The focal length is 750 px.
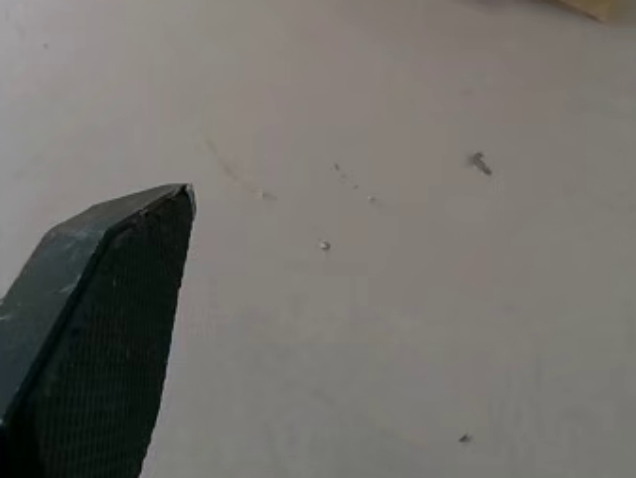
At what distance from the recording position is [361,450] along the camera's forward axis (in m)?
0.145

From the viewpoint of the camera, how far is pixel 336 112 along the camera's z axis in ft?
0.664

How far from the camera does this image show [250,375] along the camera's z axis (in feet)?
0.497

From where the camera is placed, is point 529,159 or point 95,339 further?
point 529,159

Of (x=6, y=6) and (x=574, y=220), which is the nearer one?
(x=574, y=220)

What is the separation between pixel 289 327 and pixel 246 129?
0.199 ft

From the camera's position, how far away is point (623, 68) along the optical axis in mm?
232

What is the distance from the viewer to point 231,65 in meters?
0.212

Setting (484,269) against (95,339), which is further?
(484,269)

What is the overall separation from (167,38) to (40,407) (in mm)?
172

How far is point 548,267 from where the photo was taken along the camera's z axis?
6.97 inches

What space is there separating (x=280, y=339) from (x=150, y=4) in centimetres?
12.7

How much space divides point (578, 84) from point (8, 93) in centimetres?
16.4

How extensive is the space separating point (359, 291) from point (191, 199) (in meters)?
0.069

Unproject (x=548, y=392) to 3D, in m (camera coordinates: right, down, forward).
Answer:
(0.048, 0.032, 0.156)

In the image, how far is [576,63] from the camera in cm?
23.1

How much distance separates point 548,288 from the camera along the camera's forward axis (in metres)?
0.173

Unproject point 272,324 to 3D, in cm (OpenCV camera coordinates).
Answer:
(-0.9, 1.7, 15.9)

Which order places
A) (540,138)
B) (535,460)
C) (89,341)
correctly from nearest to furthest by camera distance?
1. (89,341)
2. (535,460)
3. (540,138)

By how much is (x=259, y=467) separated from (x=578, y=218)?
0.332ft

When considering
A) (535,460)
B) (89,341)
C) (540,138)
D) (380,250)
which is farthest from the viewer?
(540,138)

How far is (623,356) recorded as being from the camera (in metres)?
0.163

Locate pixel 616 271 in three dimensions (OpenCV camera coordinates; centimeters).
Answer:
(7.2, 0.8, 17.8)
